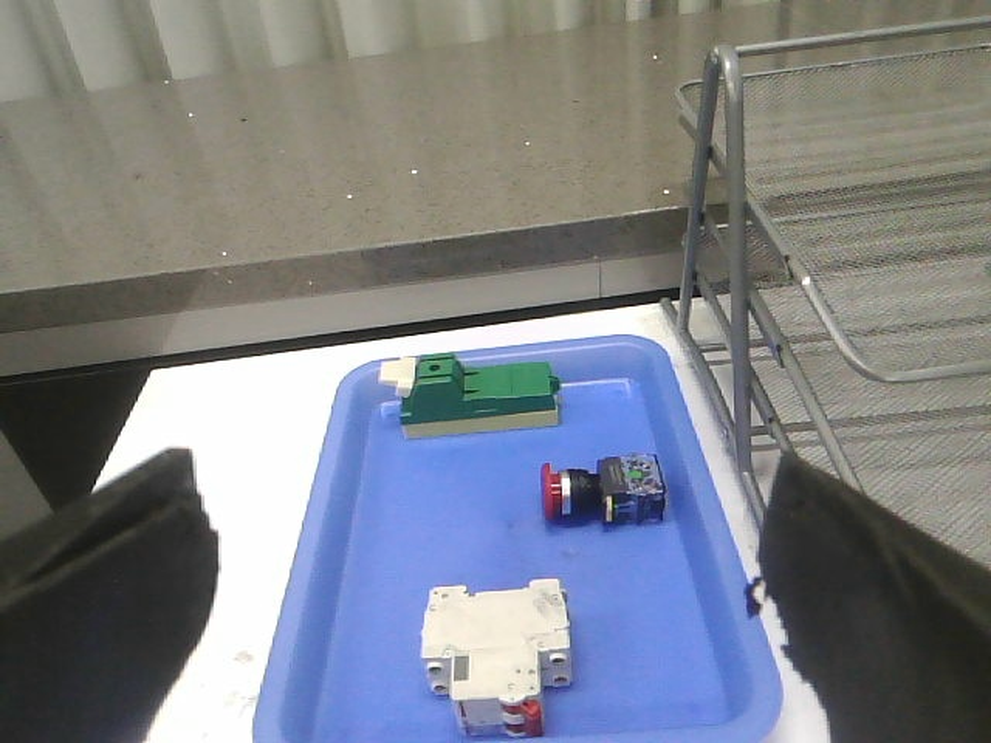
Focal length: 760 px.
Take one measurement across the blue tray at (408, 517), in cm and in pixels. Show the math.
Physical size ≈ 25.5 cm
Edges: (301, 539), (731, 539)
Size in pixels = 731 − 301 = 430 px
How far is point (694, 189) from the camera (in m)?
0.524
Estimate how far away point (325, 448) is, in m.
0.535
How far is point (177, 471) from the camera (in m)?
0.087
